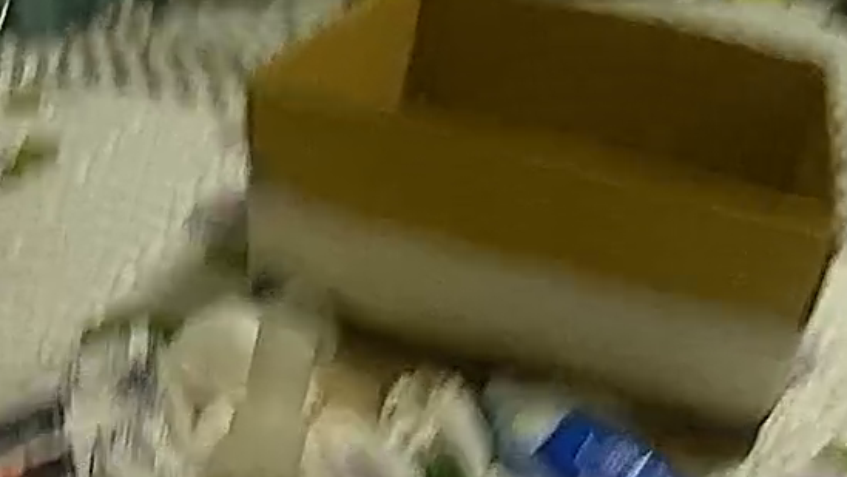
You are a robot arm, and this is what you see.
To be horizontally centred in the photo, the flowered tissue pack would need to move right.
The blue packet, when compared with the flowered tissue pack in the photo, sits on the right.
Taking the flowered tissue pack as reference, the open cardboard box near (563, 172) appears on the right side in the photo.
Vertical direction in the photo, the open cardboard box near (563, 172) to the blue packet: down.
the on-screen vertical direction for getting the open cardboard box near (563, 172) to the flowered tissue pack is down
